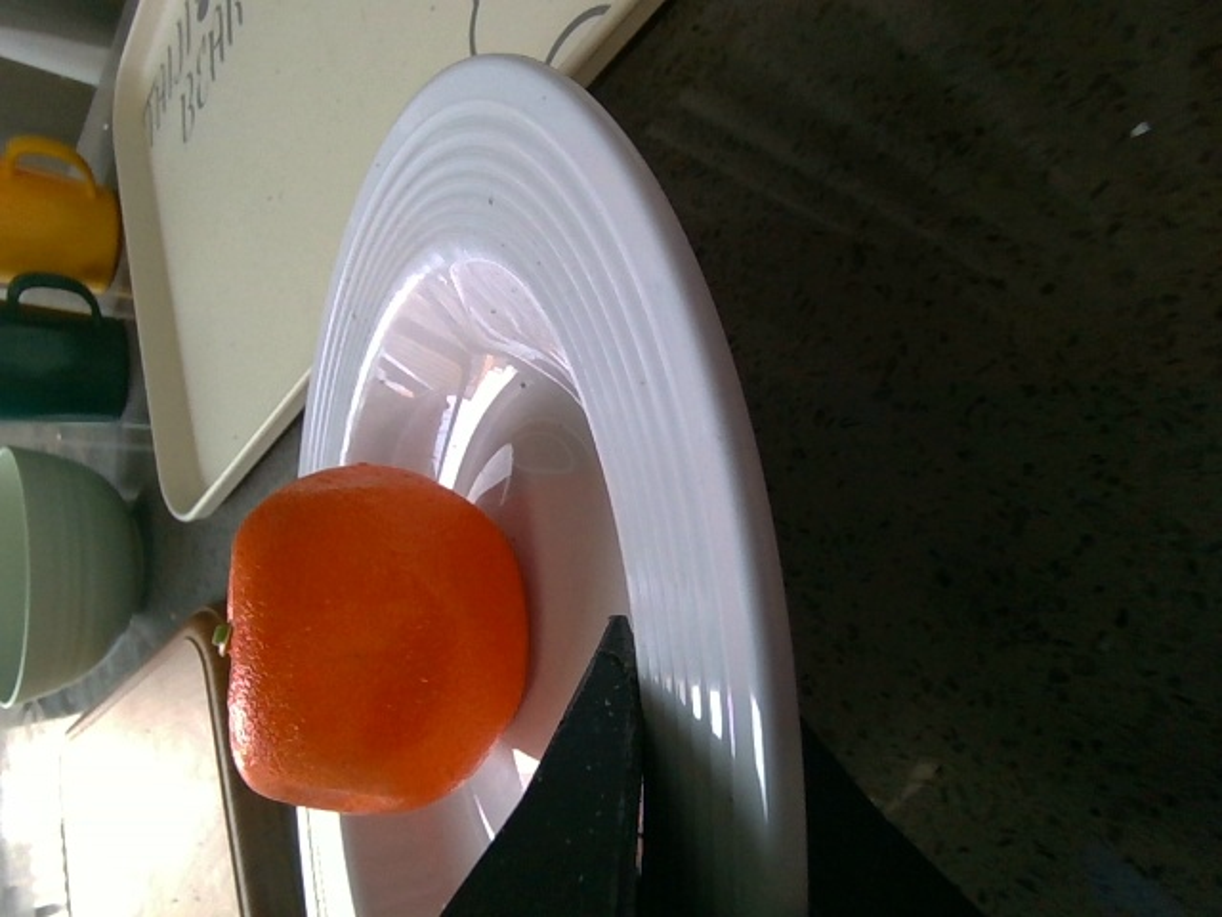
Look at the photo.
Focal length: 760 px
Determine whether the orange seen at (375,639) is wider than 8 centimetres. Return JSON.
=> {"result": false}
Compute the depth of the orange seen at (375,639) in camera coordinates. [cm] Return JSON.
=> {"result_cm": 14.1}
